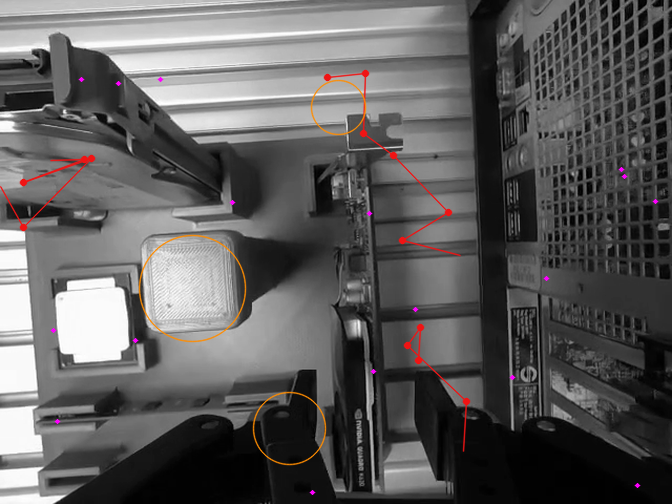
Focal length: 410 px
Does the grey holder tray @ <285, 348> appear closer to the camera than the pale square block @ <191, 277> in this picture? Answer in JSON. {"estimate": false}
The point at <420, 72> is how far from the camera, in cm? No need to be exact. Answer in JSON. {"estimate_cm": 26}
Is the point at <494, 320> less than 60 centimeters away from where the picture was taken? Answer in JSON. {"estimate": true}
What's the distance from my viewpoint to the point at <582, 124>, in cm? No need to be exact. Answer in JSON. {"estimate_cm": 16}
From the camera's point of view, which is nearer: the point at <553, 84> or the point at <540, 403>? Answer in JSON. {"estimate": "point at <553, 84>"}
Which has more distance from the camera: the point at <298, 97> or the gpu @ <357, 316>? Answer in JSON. {"estimate": "point at <298, 97>"}
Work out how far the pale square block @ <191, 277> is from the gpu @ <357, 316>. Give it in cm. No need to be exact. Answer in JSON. {"estimate_cm": 9}
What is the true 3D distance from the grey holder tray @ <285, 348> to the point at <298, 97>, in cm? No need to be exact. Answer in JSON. {"estimate_cm": 16}
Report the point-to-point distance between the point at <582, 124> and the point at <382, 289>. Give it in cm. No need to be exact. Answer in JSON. {"estimate_cm": 14}
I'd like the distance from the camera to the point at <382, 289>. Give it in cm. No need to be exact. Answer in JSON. {"estimate_cm": 27}
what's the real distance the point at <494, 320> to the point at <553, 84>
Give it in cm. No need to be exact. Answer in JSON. {"estimate_cm": 13}
